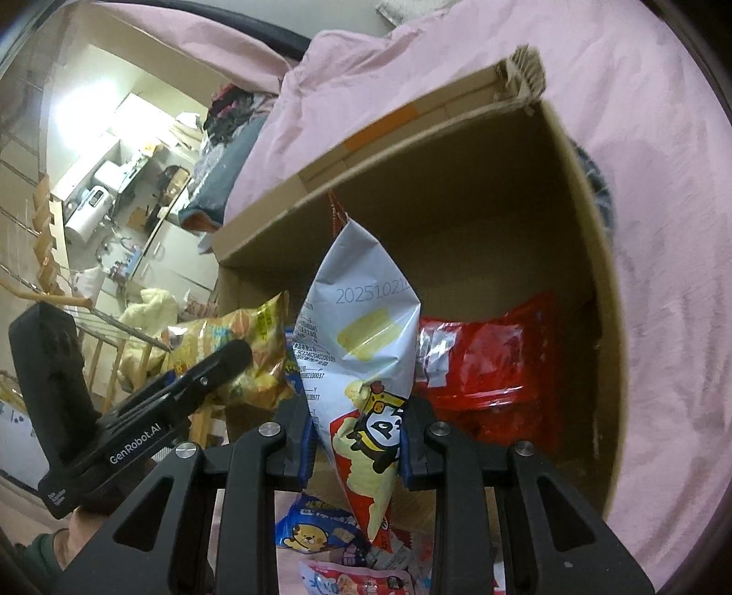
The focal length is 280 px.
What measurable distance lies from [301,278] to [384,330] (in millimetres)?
227

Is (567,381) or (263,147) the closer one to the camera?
(567,381)

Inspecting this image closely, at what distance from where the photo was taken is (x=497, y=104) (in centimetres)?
8.7

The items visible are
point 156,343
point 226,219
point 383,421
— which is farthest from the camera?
point 156,343

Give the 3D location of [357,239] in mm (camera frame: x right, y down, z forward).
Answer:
(1, -20, 86)

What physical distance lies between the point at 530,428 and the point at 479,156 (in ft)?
0.502

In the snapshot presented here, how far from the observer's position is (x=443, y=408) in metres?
0.155

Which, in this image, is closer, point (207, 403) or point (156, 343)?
point (207, 403)

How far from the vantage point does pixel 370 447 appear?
0.266 ft

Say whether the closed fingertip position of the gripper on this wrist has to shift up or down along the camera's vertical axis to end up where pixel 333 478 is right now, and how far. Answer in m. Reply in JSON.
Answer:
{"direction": "down", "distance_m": 0.077}

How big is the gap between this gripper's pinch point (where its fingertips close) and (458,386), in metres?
0.063

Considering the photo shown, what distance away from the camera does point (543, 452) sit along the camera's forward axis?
12.5 centimetres

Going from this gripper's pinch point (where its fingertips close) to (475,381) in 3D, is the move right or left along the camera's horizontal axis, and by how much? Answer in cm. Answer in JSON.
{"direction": "right", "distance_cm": 6.7}

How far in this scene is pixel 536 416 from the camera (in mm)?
129

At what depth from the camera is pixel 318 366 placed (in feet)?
0.312

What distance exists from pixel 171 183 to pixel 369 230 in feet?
9.927

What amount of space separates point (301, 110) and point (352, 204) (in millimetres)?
622

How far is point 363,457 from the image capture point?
0.265ft

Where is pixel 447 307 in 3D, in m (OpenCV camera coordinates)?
(0.069, 0.002, 0.201)

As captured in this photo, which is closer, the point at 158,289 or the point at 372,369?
the point at 372,369

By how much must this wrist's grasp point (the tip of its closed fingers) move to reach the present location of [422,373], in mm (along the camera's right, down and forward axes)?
(41, 7, 41)

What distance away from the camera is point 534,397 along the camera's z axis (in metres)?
0.130

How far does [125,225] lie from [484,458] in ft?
10.895

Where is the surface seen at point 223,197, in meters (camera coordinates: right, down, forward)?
(-0.267, -0.220, 0.502)

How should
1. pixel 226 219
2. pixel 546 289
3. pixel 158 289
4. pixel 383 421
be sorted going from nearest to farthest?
1. pixel 383 421
2. pixel 546 289
3. pixel 226 219
4. pixel 158 289

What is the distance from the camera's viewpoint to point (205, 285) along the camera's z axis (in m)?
2.381

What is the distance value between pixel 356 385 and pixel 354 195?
0.365 feet
